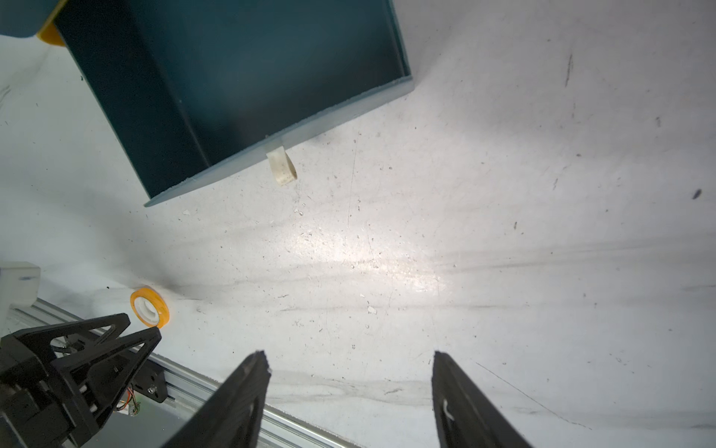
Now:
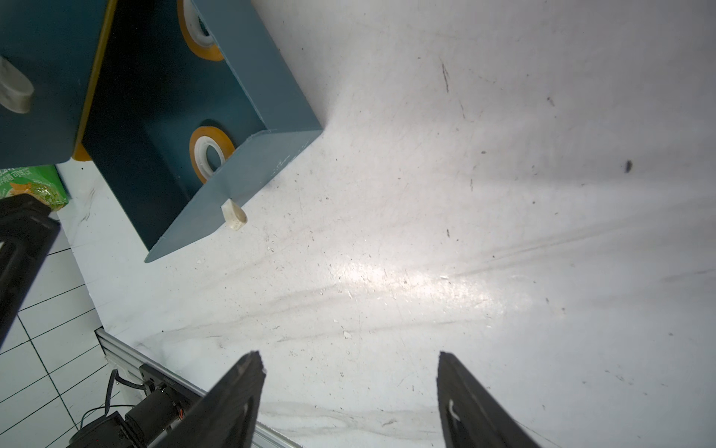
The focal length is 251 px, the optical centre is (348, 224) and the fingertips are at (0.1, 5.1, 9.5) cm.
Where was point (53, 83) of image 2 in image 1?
out of view
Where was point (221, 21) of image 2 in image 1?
out of view
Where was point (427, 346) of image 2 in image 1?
[458, 326]
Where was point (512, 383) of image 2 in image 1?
[527, 361]
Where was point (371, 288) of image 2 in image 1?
[414, 267]
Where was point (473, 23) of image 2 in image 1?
[618, 20]
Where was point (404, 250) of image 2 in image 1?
[463, 235]
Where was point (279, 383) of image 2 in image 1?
[272, 352]
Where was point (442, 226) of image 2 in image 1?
[512, 218]
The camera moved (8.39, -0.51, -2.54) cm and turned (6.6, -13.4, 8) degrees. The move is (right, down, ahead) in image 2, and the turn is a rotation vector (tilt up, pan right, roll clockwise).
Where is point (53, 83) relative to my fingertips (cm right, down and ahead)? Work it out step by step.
In image 1: out of view, so can't triangulate
Depth by eye ≈ 15.3 cm
Right of the camera ≈ -18.1 cm
Down from the camera ≈ -8.0 cm
From the fingertips = (right, down, depth) - fingertips = (-18.1, -8.0, 15.3) - (0.1, 5.1, 9.5) = (-18.2, -13.1, 5.8) cm
Would closing now pinch that exact spot? no
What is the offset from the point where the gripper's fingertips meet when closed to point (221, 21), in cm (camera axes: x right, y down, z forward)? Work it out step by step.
In image 1: out of view, so can't triangulate
Depth by eye ≈ 13.5 cm
Right of the camera ≈ -6.8 cm
Down from the camera ≈ -10.2 cm
From the fingertips = (right, down, depth) - fingertips = (-6.8, -10.2, 13.5) - (0.1, 5.1, 9.5) = (-6.9, -15.3, 4.0) cm
Would closing now pinch that exact spot? no
